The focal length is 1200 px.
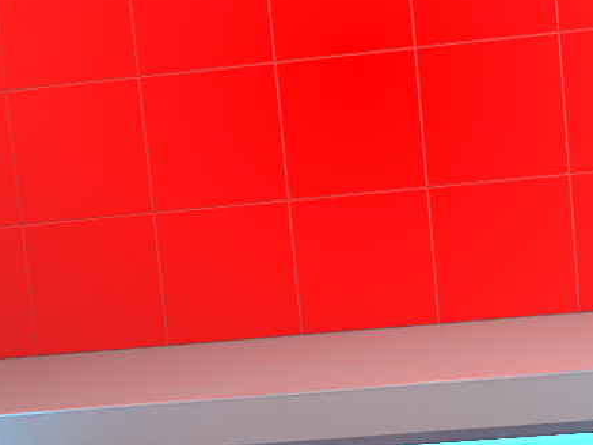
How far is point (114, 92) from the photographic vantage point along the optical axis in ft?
14.3

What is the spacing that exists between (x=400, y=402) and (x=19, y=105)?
5.93 ft

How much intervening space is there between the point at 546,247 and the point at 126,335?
1.56m

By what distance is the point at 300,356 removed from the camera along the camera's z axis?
410cm

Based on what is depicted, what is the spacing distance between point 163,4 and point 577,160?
1574 millimetres

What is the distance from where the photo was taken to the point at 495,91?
4.29m

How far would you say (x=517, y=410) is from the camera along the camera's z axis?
3.62 metres

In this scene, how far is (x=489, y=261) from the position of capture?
437 cm

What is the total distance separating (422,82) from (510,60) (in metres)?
0.32

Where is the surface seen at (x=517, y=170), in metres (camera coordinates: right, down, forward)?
(0.78, -0.19, 4.32)

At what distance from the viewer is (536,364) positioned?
372 cm

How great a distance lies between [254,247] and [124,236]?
48 cm

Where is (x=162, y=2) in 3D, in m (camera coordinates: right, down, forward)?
(-0.48, -0.79, 4.31)

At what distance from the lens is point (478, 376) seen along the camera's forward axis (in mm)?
3623

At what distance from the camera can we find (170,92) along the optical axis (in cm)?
435

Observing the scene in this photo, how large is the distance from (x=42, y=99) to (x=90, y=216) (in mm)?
463

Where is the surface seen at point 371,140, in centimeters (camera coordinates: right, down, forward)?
(27, -29, 433)

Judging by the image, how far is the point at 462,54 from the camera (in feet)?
14.0
